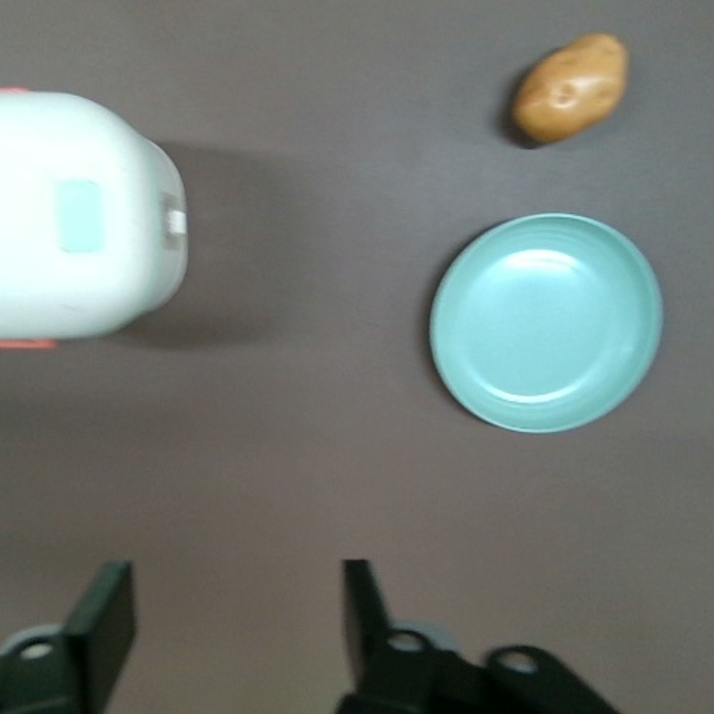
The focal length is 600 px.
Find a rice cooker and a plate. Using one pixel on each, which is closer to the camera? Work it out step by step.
Rice cooker: pixel (26, 218), depth ≈ 38.1 cm
Plate: pixel (546, 321), depth ≈ 54.1 cm
Depths: 38.1 < 54.1
Closer to the camera: rice cooker
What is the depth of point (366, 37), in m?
0.510
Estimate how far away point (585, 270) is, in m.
0.528
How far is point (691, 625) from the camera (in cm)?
60.1
